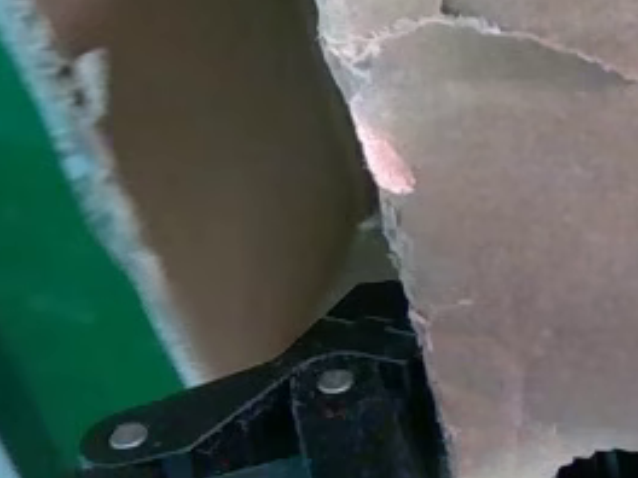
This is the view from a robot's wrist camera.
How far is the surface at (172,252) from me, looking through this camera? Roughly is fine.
About 0.30 m from the camera.

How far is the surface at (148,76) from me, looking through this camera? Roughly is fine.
About 0.29 m from the camera.

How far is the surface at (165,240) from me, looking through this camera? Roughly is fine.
About 0.29 m from the camera.

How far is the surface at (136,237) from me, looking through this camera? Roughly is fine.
About 0.28 m from the camera.

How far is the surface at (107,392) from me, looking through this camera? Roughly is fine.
About 1.87 m from the camera.

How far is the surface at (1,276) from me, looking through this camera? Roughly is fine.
About 1.74 m from the camera.

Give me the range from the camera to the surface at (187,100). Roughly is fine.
I'd estimate 0.30 m.

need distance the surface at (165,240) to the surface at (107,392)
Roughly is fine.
I get 1.63 m.

